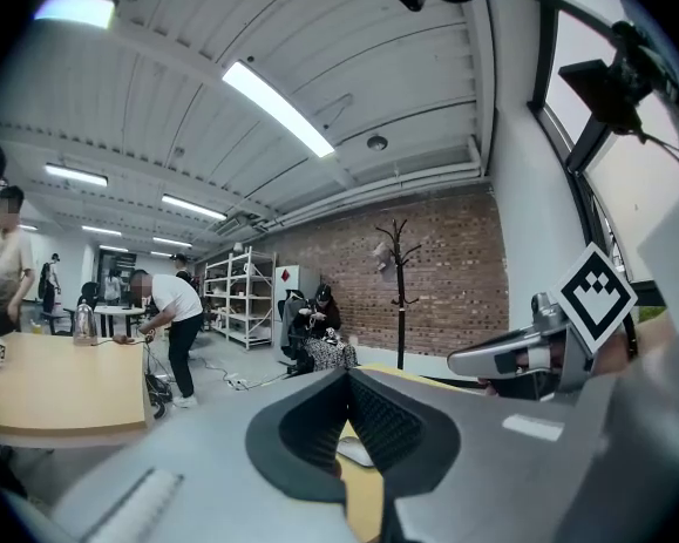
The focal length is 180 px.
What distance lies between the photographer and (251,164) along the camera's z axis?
220.6cm

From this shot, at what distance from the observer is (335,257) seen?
2.884 m

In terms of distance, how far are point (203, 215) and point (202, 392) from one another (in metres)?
3.878

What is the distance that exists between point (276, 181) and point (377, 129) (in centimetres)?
175.8

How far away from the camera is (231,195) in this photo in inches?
112.15

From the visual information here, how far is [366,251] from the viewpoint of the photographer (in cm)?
259.6

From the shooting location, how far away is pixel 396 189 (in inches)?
83.90

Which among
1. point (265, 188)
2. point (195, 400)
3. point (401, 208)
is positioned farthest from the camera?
point (265, 188)

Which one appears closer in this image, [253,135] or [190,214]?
[253,135]

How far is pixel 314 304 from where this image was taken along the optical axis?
81.21 inches

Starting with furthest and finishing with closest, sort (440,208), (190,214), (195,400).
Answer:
(190,214) → (440,208) → (195,400)

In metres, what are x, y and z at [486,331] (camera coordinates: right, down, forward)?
(1.678, 0.667, 1.608)

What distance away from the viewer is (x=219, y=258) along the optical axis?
5.196 metres

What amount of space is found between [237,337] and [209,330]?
1.883m

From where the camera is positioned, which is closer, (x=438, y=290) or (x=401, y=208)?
(x=438, y=290)

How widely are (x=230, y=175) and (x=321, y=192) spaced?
1549mm

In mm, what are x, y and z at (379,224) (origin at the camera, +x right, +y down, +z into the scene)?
(582, -695, 2536)

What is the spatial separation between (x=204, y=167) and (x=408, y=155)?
2.894 metres

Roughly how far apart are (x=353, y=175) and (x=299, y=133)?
131.4cm

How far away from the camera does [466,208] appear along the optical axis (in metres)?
1.900

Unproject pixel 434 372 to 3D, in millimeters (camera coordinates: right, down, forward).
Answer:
(1183, 1249, 1846)

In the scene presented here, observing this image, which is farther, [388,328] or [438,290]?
[388,328]

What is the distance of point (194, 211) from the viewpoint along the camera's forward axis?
3.371 metres
